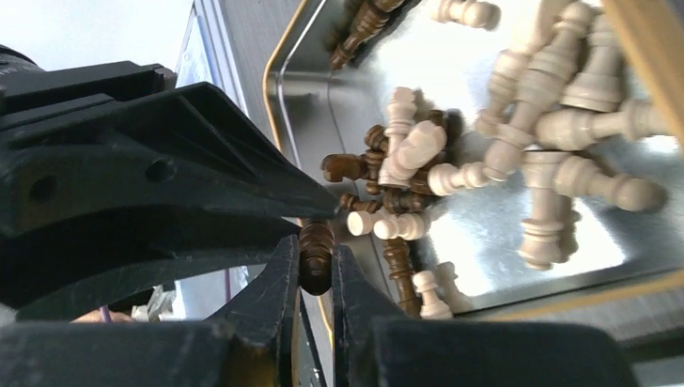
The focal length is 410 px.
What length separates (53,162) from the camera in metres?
0.099

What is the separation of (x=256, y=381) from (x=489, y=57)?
17.9 centimetres

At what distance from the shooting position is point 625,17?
10.3 cm

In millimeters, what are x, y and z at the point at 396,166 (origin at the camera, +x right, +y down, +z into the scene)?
(27, -14, 209)

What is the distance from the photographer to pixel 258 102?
412mm

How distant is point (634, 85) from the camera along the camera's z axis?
143 mm

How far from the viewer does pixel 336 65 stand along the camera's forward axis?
0.271 metres

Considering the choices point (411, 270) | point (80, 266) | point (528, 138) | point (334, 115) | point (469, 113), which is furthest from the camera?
point (334, 115)

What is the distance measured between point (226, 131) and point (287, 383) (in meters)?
0.114

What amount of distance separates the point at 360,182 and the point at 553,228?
0.137 m

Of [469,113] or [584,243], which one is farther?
[469,113]

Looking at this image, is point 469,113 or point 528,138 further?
point 469,113

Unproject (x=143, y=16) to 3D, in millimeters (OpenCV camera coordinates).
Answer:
(-277, -247, 559)

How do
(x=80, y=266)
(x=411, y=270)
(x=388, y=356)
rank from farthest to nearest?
(x=411, y=270)
(x=80, y=266)
(x=388, y=356)

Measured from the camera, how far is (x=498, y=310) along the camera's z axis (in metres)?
0.197

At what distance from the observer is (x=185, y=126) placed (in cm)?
15.8

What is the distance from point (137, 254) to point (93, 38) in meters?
0.562

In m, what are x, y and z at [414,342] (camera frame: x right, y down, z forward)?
(0.007, 0.014, 0.037)

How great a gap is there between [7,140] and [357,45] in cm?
20.4

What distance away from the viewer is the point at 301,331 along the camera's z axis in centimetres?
37.9

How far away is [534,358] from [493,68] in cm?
16.2

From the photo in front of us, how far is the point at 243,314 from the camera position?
0.079m
